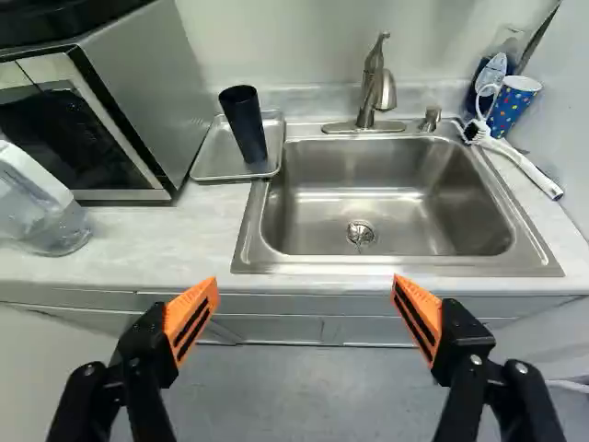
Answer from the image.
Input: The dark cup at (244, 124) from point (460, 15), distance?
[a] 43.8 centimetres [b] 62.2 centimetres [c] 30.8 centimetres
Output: b
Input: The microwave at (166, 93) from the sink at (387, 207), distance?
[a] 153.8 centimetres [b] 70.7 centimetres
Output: b
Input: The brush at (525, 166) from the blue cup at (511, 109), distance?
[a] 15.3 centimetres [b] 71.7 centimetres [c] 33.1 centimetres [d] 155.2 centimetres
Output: a
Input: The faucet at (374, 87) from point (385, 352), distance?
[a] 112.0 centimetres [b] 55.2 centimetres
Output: a
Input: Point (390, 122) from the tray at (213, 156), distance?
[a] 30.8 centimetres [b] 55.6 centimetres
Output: b
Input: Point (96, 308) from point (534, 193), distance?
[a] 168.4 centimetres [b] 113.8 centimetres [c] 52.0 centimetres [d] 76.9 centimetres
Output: b
